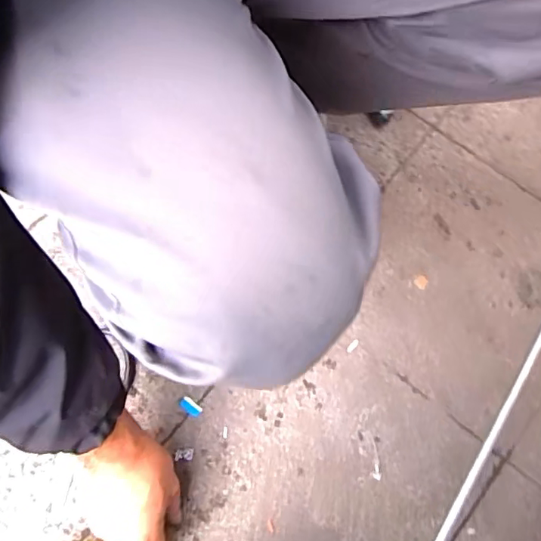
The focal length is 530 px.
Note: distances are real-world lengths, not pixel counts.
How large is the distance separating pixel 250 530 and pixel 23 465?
256 millimetres

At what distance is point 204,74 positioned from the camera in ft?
0.852

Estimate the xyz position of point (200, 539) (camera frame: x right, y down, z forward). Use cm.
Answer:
(-7.4, 28.3, 56.2)

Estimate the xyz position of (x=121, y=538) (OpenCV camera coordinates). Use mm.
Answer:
(-134, 240, 477)

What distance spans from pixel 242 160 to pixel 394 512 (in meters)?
0.473

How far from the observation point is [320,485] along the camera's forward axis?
58.1cm

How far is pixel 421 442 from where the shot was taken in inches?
23.54

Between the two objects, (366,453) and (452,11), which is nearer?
(452,11)

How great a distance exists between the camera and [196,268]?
245 millimetres

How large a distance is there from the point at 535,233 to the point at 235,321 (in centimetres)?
56.5

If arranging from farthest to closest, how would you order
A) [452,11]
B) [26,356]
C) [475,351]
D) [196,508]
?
1. [475,351]
2. [196,508]
3. [452,11]
4. [26,356]

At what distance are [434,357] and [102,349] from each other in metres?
0.394

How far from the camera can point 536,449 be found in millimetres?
599

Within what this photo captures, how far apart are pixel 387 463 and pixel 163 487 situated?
0.810ft

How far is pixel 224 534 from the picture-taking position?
1.852ft

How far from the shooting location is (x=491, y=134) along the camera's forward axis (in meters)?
0.727

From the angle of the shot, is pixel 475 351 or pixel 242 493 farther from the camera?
pixel 475 351

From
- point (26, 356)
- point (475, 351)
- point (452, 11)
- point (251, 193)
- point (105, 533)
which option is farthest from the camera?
point (475, 351)

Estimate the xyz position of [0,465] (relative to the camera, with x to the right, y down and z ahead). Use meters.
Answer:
(-0.292, 0.211, 0.577)

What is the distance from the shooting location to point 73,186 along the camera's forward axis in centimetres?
25.8

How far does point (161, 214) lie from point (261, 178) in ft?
0.164

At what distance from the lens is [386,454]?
0.592 metres

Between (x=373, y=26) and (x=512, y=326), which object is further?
(x=512, y=326)
